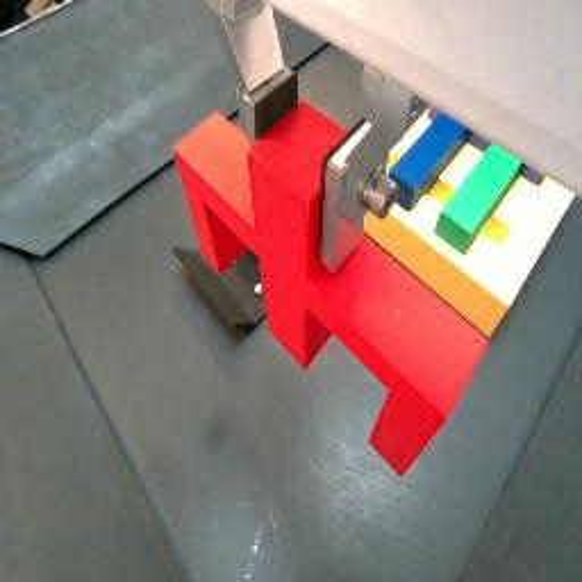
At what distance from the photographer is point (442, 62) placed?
0.065 meters

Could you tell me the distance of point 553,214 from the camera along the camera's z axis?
411 mm

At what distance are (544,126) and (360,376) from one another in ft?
1.151

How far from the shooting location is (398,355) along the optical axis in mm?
132

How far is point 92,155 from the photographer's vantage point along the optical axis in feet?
1.658

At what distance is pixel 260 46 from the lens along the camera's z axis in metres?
0.126

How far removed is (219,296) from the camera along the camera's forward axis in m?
0.410

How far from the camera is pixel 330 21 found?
0.258ft

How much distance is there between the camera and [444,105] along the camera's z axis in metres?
0.068

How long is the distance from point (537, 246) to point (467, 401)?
154 mm

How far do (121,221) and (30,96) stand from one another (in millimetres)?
160

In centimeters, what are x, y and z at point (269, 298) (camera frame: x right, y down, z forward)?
(-0.8, 0.3, 18.7)

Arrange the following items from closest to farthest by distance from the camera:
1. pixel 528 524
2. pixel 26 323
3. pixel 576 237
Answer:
pixel 528 524, pixel 26 323, pixel 576 237

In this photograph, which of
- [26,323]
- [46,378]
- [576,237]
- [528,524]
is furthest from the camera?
[576,237]

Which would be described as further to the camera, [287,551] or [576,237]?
[576,237]

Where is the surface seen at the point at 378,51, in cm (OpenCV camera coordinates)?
(2.0, -3.7, 7.3)

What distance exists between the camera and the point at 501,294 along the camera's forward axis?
366mm

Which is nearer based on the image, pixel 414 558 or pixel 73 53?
pixel 414 558

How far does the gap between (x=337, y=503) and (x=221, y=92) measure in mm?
503

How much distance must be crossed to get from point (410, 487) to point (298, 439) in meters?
0.113

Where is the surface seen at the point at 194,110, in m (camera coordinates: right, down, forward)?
(-0.146, -0.220, 0.573)

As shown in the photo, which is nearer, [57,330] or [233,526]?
[233,526]

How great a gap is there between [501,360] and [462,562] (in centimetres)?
17.0
